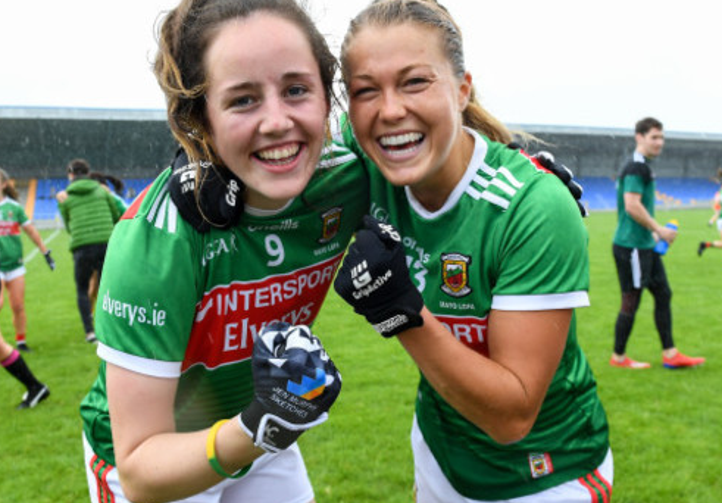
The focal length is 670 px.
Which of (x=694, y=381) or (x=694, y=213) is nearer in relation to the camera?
(x=694, y=381)

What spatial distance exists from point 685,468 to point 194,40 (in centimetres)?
451

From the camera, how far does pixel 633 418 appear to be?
222 inches

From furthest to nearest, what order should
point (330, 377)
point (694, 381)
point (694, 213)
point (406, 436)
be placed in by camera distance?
point (694, 213), point (694, 381), point (406, 436), point (330, 377)

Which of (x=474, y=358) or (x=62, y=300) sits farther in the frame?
(x=62, y=300)

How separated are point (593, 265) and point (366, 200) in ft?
47.7

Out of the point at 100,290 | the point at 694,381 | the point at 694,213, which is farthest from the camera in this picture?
the point at 694,213

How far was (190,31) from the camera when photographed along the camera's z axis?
1868mm

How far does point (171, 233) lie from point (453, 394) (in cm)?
90

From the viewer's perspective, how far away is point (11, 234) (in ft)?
27.5

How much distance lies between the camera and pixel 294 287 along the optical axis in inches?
86.0

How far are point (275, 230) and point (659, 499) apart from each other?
139 inches

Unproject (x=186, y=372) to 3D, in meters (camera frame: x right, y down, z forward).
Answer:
(-0.56, 0.39, 2.12)

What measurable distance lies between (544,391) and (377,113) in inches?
37.6

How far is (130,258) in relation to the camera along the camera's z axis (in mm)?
1797

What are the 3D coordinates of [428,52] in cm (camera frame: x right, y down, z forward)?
(20, -59, 199)

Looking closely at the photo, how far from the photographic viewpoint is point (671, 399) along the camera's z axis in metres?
6.15

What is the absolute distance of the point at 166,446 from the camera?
5.77 feet

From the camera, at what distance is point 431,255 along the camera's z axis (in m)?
2.16

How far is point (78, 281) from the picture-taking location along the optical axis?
8637mm

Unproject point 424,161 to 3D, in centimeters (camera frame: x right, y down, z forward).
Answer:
(19, -27, 199)

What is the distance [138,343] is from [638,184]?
247 inches

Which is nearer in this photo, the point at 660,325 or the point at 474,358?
the point at 474,358
